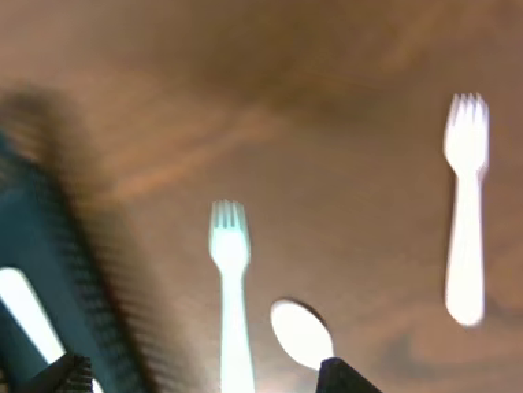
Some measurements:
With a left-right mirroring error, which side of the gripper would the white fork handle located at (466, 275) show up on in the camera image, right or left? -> Left
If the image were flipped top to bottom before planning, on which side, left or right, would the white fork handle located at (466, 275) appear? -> Right
